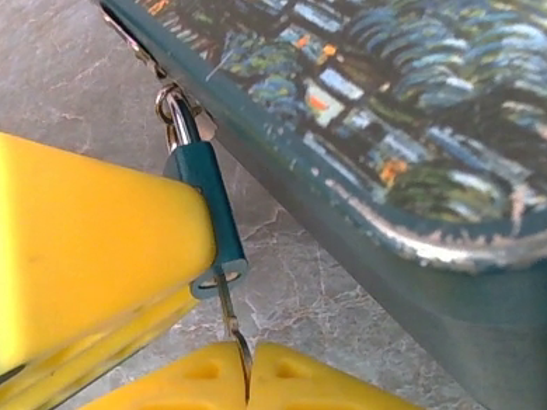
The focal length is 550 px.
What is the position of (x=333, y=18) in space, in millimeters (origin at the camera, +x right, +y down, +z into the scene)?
(7, -23, 68)

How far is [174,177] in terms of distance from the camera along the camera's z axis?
0.108 metres

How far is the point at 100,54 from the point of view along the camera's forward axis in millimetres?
308

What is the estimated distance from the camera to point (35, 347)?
0.240 feet

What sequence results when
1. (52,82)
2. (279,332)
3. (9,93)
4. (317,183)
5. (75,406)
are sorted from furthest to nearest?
(9,93) → (52,82) → (75,406) → (279,332) → (317,183)

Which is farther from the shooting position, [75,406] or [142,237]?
[75,406]

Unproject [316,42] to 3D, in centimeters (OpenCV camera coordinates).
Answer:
(0.5, -2.0, 6.7)

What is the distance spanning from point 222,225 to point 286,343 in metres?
0.094

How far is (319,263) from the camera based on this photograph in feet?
0.597

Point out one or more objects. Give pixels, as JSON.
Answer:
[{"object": "thin silver key", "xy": [233, 323]}]

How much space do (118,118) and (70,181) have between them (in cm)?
20.6

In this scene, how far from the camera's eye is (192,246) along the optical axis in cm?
9.1

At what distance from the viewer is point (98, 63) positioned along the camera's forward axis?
306 mm

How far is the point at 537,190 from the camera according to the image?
49 mm

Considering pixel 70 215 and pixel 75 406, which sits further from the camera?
pixel 75 406

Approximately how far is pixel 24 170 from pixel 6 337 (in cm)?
2.3

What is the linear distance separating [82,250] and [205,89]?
3.0cm

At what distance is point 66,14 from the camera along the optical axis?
35.0 cm
